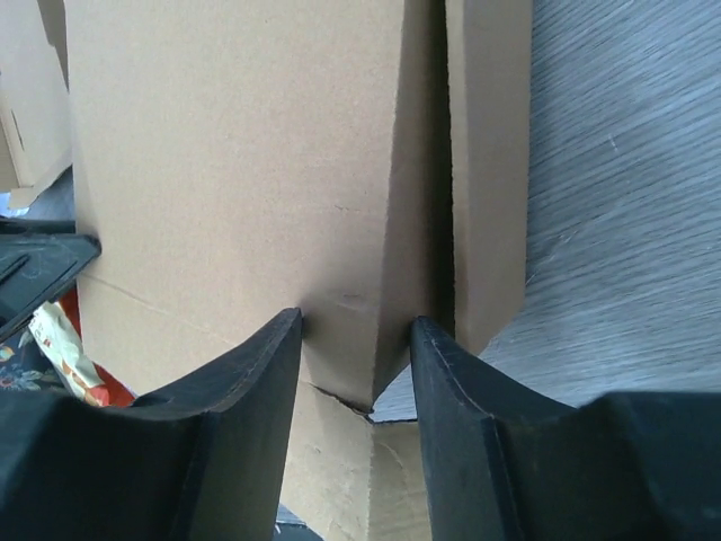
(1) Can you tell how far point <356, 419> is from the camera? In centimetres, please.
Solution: 14.6
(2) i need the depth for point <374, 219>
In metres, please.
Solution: 0.132
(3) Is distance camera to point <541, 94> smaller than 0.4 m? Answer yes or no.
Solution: yes
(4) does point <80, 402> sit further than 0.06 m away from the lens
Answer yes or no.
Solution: no
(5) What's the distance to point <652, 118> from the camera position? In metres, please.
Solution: 0.157
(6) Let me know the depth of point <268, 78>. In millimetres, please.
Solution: 153
